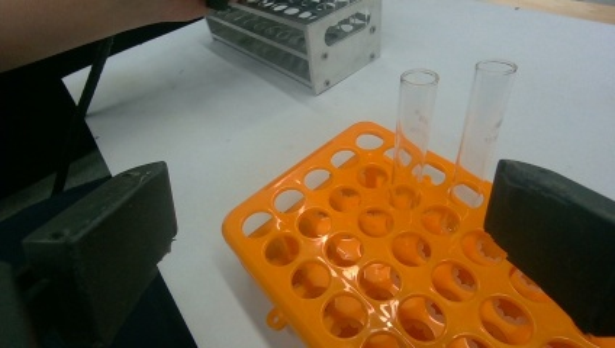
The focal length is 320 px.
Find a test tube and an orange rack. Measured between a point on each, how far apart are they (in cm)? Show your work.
Test tube: pixel (493, 71), depth ≈ 12.1 cm
Orange rack: pixel (383, 271), depth ≈ 14.7 cm
Offset in the image plane ≈ 9.3 cm
Depth offset = 14.7 - 12.1 = 2.6 cm
Total distance = sqrt(offset in the image plane^2 + depth offset^2) = sqrt(9.3^2 + 2.6^2) = 9.7 cm
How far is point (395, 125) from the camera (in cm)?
28.4
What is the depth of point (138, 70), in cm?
44.7
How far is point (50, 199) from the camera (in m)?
0.36
